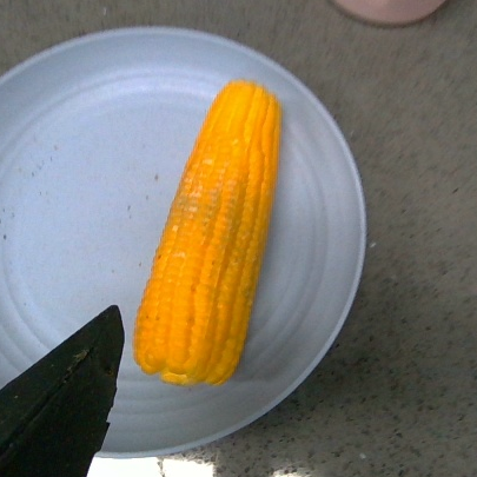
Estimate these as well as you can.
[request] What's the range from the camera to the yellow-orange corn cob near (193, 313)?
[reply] 0.194 m
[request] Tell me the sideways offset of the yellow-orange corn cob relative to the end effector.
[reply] left: 0.039 m
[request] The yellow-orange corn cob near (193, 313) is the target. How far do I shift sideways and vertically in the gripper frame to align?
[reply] left: 0.039 m / down: 0.063 m
